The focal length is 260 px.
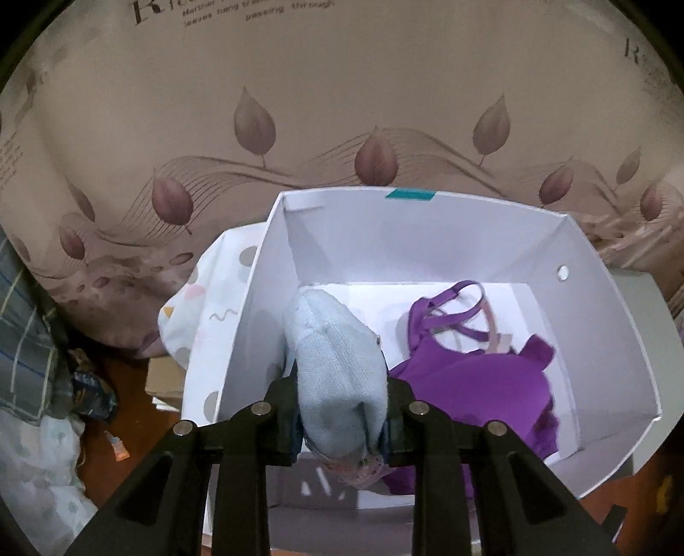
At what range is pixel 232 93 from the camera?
220 millimetres

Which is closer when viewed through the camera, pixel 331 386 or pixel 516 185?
pixel 331 386

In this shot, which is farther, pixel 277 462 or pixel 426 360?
pixel 426 360

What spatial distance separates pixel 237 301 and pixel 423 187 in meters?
0.28

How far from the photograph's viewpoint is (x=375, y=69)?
0.21 m

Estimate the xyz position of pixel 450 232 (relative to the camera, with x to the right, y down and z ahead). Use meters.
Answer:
(0.101, -0.053, 0.231)

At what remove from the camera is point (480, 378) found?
0.442 feet

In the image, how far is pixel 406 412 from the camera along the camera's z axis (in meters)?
0.08

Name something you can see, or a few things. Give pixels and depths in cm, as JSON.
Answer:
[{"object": "leaf-patterned bedcover", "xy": [342, 107], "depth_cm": 25.0}, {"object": "purple bra", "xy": [475, 385], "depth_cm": 13.2}, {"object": "open white box", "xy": [274, 308], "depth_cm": 19.5}, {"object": "rolled light blue underwear", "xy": [338, 377], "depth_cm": 8.3}, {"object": "dotted white cloth", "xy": [205, 308], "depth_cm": 26.9}]

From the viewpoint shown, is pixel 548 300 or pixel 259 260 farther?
pixel 548 300

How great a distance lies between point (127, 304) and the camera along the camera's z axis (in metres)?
0.45

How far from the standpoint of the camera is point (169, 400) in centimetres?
47.1

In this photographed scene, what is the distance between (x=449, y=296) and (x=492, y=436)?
215 mm

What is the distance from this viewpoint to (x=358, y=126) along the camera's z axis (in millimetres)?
270

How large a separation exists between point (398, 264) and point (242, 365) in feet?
0.61

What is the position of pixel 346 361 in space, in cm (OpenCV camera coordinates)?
(0.1, 2.4, 8.7)

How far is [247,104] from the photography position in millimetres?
237

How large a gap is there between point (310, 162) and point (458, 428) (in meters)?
0.33
